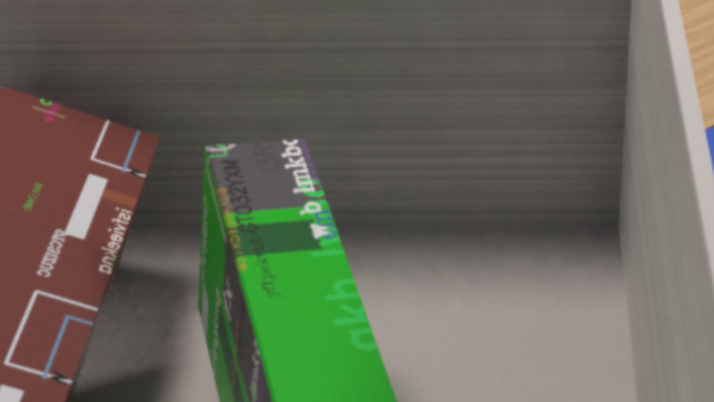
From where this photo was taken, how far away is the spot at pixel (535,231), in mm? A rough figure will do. 612 millimetres
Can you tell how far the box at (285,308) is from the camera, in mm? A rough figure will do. 436 millimetres
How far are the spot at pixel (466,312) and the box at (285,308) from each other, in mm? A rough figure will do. 153 millimetres
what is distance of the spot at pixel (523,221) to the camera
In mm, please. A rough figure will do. 614 millimetres
